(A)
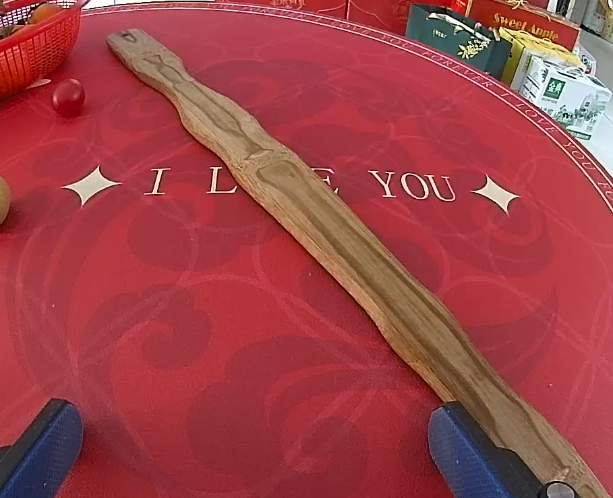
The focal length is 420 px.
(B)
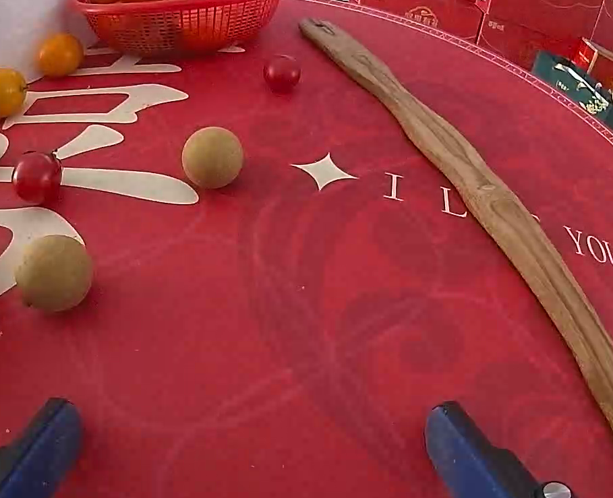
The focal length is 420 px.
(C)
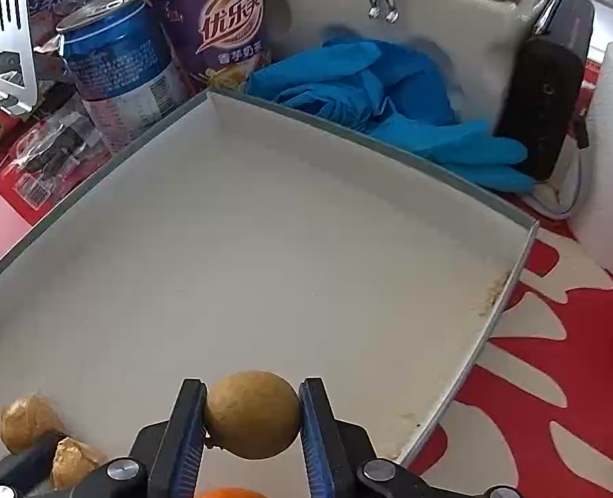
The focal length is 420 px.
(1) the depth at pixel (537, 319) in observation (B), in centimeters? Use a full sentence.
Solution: Pixel (537, 319) in observation (B) is at a depth of 14 cm.
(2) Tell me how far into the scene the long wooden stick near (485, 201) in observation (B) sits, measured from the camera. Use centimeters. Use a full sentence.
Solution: The long wooden stick near (485, 201) in observation (B) has a depth from the camera of 17 cm.
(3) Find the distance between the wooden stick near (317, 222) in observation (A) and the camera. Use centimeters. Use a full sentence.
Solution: From where the picture was taken, the wooden stick near (317, 222) in observation (A) is about 15 cm away.
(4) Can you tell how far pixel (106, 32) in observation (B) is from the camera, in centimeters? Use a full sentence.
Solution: The camera is separated from pixel (106, 32) in observation (B) by 23 cm.
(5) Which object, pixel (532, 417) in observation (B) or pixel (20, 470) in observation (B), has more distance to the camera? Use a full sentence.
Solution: When pixel (532, 417) in observation (B) and pixel (20, 470) in observation (B) are compared by camera distance, the farther is pixel (532, 417) in observation (B).
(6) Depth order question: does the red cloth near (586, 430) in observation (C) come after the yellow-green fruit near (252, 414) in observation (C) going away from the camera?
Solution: yes
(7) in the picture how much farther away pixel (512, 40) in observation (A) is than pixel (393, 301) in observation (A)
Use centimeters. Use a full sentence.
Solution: Relative to pixel (393, 301) in observation (A), pixel (512, 40) in observation (A) is further back by 93 cm.
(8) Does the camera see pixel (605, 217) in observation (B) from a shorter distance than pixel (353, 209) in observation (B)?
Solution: no
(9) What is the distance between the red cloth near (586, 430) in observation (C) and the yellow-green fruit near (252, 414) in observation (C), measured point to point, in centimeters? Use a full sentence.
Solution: The segment joining the red cloth near (586, 430) in observation (C) and the yellow-green fruit near (252, 414) in observation (C) has a length of 14 cm.
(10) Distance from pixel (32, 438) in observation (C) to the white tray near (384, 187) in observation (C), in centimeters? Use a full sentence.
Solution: The estimated distance from pixel (32, 438) in observation (C) to the white tray near (384, 187) in observation (C) is 20 cm.
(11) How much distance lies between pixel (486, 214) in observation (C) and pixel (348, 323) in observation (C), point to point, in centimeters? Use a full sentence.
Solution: Measured in 3D, the distance from pixel (486, 214) in observation (C) to pixel (348, 323) in observation (C) is 8 cm.
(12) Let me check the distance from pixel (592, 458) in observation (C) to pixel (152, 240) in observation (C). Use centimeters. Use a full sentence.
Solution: A string stretched from pixel (592, 458) in observation (C) to pixel (152, 240) in observation (C) would measure 24 cm.
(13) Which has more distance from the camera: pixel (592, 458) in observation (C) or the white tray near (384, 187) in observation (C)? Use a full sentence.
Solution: Ranking the white tray near (384, 187) in observation (C) and pixel (592, 458) in observation (C) by depth, the farther comes out as the white tray near (384, 187) in observation (C).
